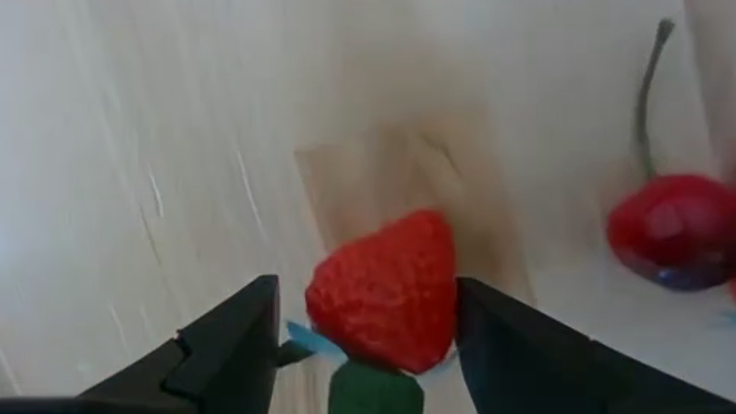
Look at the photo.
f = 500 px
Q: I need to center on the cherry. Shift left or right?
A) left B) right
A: B
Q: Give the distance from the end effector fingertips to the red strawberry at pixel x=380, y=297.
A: 12 millimeters
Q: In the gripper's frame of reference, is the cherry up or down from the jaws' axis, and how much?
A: up by 19 millimeters
